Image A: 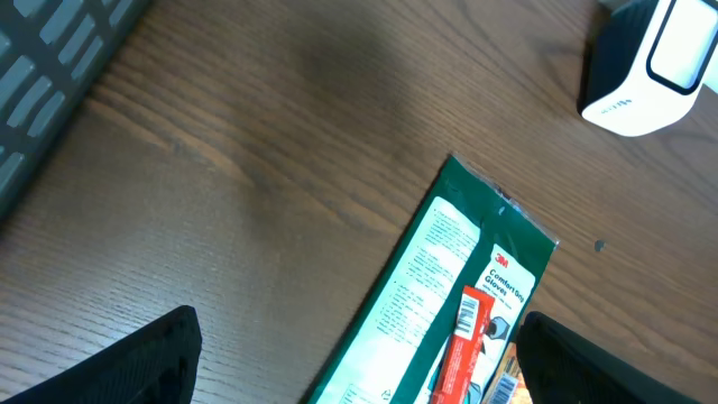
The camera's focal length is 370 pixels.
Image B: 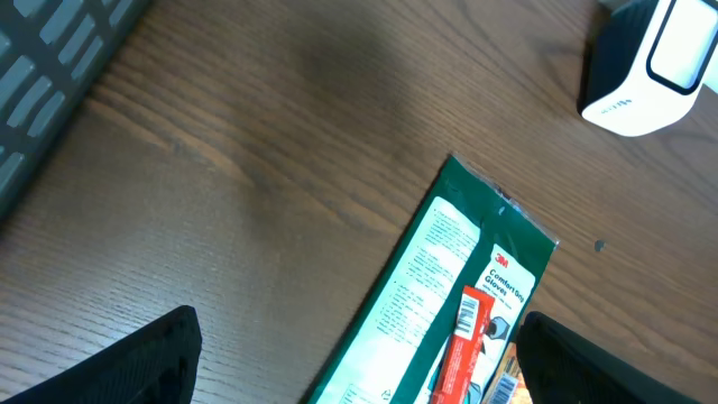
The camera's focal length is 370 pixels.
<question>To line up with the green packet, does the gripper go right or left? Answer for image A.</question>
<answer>Right.</answer>
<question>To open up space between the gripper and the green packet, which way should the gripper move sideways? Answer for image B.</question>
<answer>Left.</answer>
